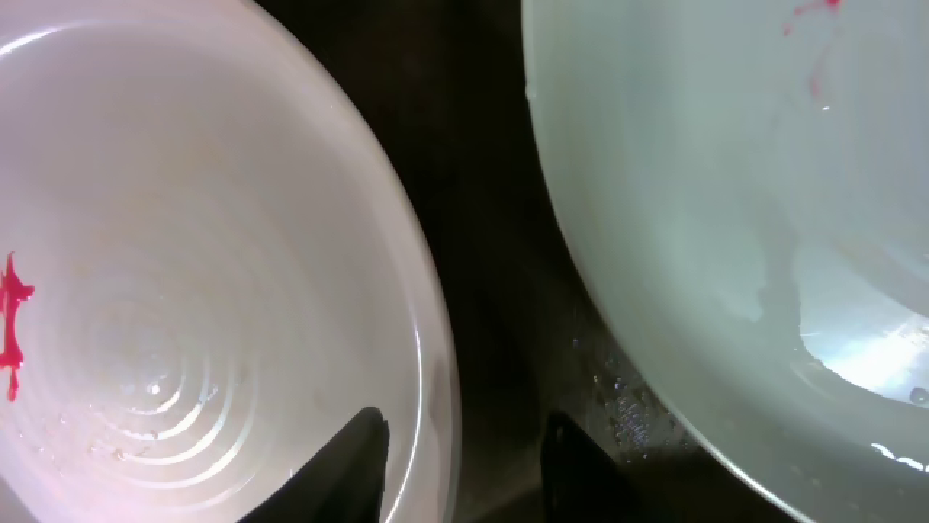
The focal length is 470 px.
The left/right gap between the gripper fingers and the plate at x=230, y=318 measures six centimetres to the left.
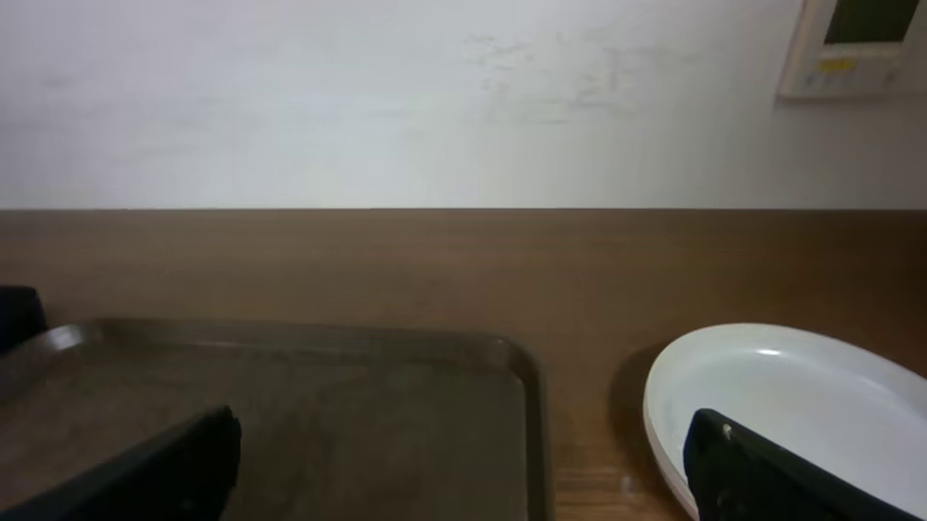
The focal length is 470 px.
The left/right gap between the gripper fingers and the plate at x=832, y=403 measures twenty-five centimetres to the right.
